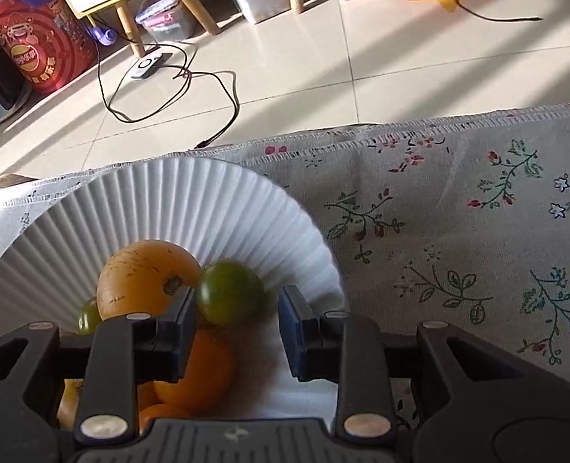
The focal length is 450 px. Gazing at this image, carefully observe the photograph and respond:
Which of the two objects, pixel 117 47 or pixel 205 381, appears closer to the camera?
pixel 205 381

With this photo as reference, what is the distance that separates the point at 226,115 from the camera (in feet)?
2.735

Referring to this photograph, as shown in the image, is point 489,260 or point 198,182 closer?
point 489,260

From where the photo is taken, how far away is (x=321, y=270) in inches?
6.63

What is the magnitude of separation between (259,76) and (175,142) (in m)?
0.223

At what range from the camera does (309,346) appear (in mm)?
100

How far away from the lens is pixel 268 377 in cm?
16.5

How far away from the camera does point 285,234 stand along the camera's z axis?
18.7 cm

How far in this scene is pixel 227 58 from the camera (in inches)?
37.83

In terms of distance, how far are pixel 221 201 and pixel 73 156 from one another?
85.3 centimetres

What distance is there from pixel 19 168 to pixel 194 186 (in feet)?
3.240

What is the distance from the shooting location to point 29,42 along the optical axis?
3.362 feet

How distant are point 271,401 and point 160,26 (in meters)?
1.092

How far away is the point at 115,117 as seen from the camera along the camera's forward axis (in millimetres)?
949

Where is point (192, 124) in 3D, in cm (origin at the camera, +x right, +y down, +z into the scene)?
(-18.1, -20.9, 84.8)

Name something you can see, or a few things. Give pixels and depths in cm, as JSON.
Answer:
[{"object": "plate", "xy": [179, 199], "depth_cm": 22.3}, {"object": "floral cloth", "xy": [539, 217], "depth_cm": 19.1}]

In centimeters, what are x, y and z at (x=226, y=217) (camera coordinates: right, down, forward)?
(-2.7, -0.6, 20.8)

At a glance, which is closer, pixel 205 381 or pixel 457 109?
pixel 205 381
